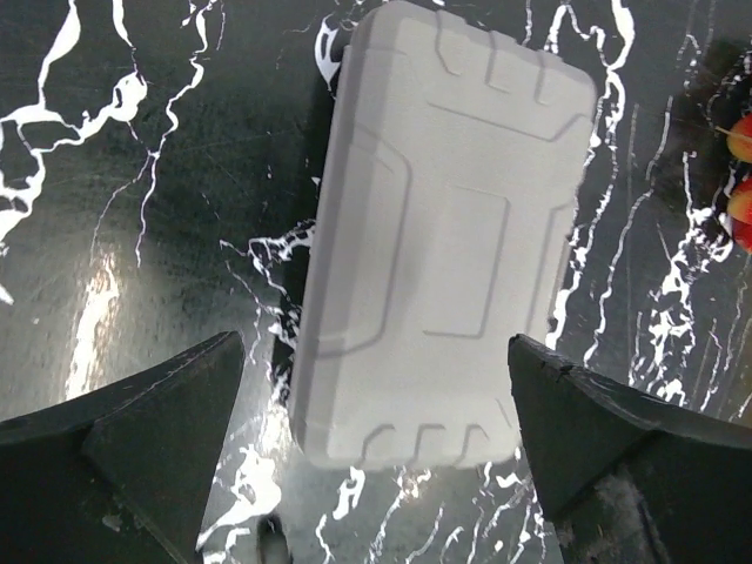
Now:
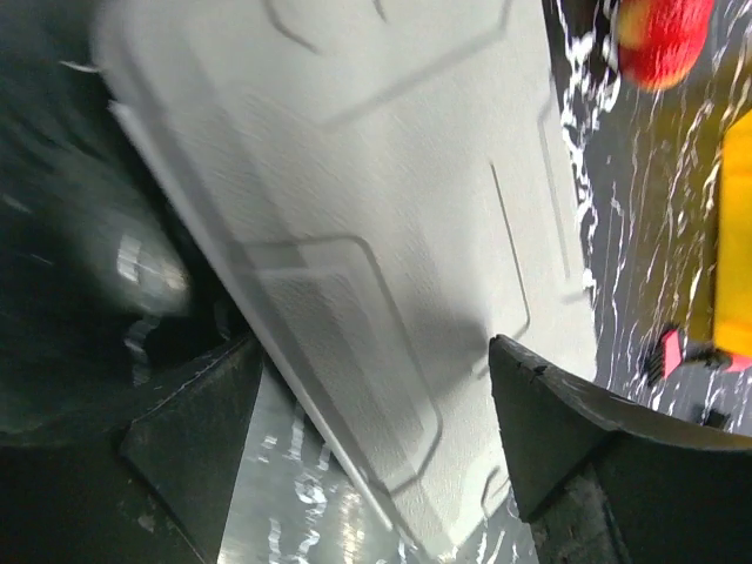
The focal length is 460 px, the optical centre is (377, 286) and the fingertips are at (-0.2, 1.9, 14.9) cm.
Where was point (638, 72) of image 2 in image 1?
[746, 240]
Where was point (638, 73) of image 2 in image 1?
[746, 241]
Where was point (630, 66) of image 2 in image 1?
[740, 234]
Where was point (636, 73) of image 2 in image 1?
[744, 240]
